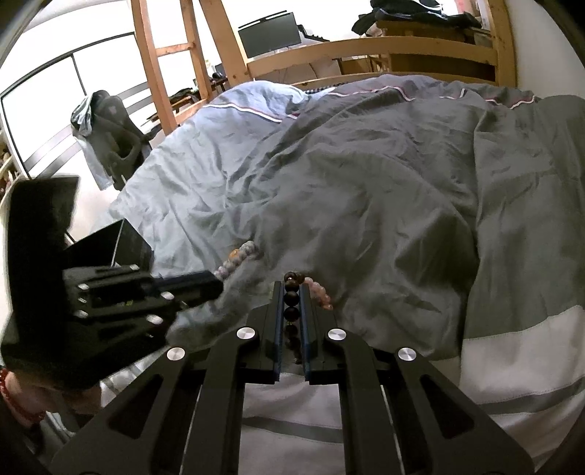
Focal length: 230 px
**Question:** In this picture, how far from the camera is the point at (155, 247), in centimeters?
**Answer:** 26.8

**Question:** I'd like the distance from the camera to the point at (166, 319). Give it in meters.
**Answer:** 0.110

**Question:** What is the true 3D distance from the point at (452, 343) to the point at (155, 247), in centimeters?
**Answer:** 33.2

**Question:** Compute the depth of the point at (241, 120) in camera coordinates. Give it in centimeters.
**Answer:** 45.4

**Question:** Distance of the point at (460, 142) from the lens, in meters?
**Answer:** 0.216

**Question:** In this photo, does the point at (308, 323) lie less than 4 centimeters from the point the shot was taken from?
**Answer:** No

